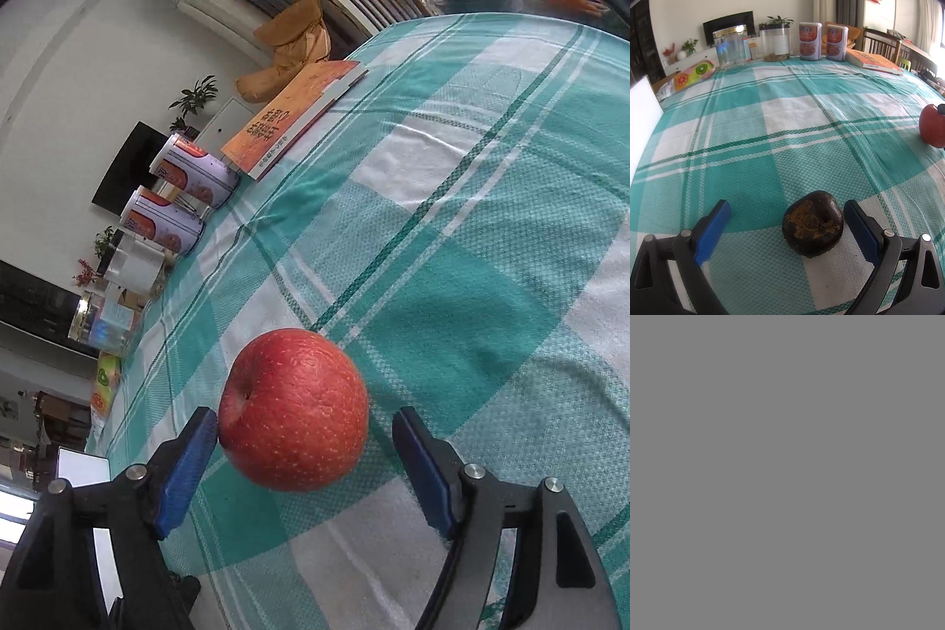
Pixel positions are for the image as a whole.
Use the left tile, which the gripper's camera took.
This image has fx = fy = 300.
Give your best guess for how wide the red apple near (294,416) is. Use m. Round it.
0.06 m
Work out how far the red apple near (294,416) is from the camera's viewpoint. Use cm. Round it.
10 cm
